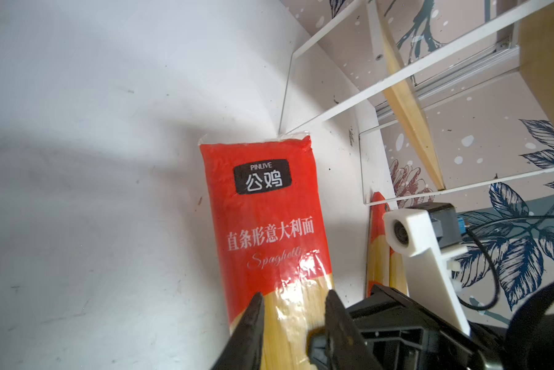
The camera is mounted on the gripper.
Report the distance the red-ended spaghetti packet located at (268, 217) lies ahead of the fingertips along the gripper's heading. Answer in a sentence.

The remaining forward travel before the fingers are even with the red-ended spaghetti packet is 5.8 cm.

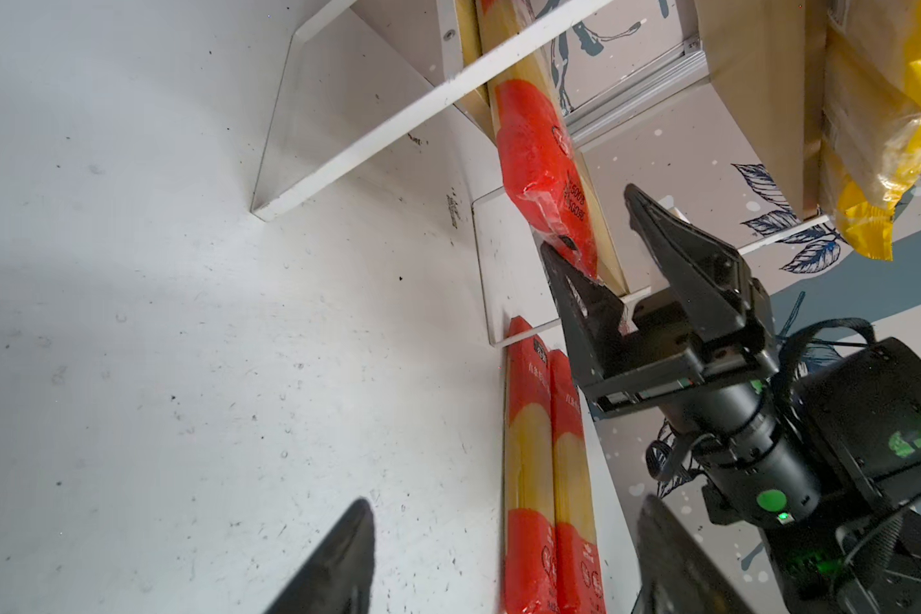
Report the distance the red-ended spaghetti packet located at (531, 155) lies ahead of the fingertips along the gripper's heading. Answer in a sentence.

The remaining forward travel before the fingers are even with the red-ended spaghetti packet located at (531, 155) is 15.0 cm.

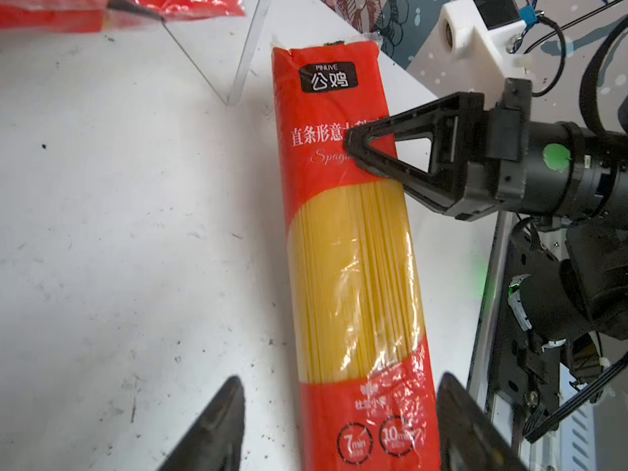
Report the distance the packet lies ahead of the fingertips along the gripper's heading. Answer in a sentence.

The remaining forward travel before the fingers are even with the packet is 11.1 cm.

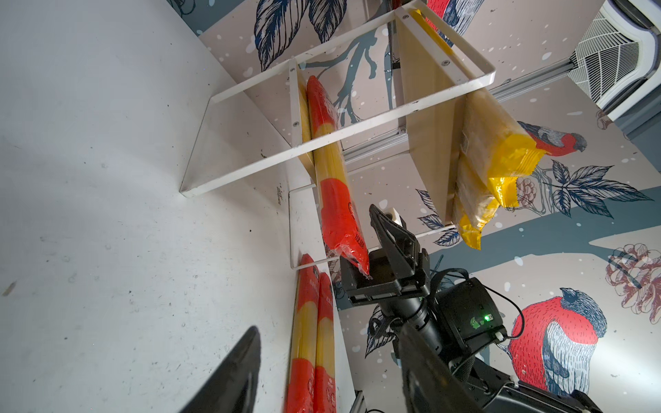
Report the distance the red-ended spaghetti packet located at (336, 200) lies ahead of the fingertips along the gripper's heading. Answer in a sentence.

The remaining forward travel before the fingers are even with the red-ended spaghetti packet located at (336, 200) is 16.5 cm.

